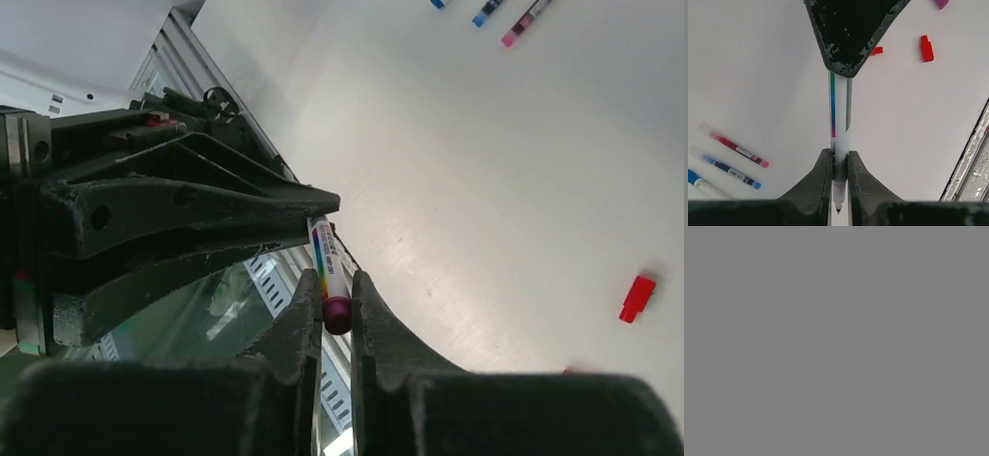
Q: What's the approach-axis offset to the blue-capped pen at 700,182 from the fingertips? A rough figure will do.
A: That'd be 0.10 m.
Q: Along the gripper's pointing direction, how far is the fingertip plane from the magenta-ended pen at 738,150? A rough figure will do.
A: Close to 0.14 m.
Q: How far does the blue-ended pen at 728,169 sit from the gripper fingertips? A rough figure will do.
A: Around 0.31 m, I'd say.
